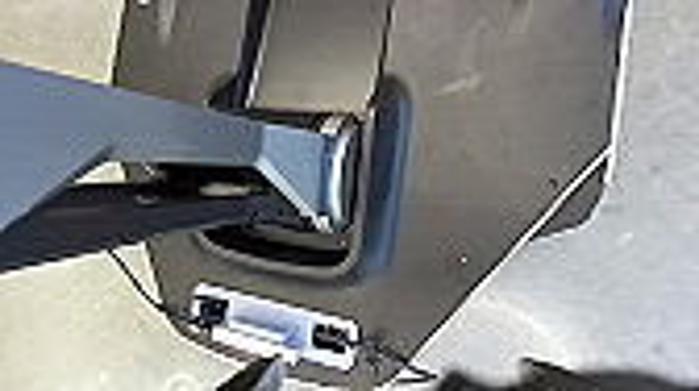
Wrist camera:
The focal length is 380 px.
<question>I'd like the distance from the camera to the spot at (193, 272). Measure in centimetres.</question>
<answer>I'd estimate 49 centimetres.</answer>
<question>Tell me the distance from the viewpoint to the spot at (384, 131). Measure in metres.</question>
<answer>Looks like 0.38 metres.</answer>
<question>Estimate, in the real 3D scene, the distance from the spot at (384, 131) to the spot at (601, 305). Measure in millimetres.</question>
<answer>Estimated: 493 millimetres.</answer>
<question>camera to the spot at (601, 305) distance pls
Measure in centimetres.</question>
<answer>60 centimetres, roughly.</answer>
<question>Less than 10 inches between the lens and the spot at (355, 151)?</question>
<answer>No</answer>
